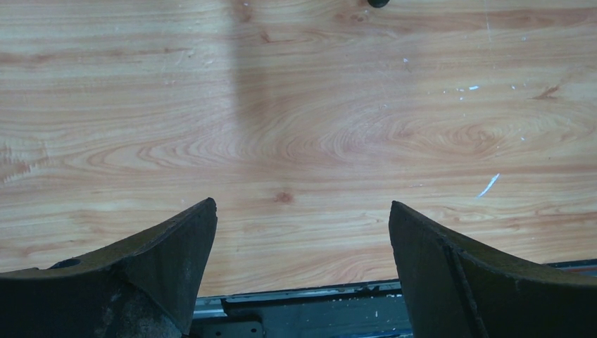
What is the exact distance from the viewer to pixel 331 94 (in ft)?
0.849

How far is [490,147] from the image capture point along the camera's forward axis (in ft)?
0.963

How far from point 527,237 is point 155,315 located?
39.4cm

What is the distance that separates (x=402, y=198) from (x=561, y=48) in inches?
7.45

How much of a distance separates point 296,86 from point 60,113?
19.2 cm

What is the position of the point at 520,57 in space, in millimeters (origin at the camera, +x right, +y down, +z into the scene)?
(189, -100, 262)

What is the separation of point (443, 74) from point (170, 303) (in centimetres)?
26.3

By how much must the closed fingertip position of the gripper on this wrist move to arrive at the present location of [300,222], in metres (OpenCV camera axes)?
(-0.002, 0.034, 0.157)

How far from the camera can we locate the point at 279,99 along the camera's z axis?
256 millimetres

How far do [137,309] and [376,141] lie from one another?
0.238 metres

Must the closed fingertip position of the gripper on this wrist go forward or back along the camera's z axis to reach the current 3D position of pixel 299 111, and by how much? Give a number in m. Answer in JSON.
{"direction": "forward", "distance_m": 0.113}

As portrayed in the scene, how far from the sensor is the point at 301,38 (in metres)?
0.239

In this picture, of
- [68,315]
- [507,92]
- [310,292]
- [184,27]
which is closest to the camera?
[68,315]

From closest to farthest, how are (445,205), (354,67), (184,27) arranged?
(184,27) → (354,67) → (445,205)

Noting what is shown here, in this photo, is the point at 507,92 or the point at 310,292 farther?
the point at 310,292

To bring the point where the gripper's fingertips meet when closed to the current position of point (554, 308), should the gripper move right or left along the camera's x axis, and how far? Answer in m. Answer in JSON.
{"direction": "right", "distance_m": 0.045}

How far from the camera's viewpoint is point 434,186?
1.000 feet

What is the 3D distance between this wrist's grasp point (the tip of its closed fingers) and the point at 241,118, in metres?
0.137

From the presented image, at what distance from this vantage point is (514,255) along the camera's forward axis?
0.352 meters

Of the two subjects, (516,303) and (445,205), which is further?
(445,205)

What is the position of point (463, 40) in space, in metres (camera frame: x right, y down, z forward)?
(0.133, -0.110, 0.252)

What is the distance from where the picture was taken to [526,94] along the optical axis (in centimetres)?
27.6

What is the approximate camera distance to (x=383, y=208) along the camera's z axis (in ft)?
1.012

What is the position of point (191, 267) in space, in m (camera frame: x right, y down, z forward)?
(-0.043, 0.037, 0.116)

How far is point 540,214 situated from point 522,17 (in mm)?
209

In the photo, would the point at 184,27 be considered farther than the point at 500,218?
No

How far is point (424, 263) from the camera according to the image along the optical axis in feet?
0.348
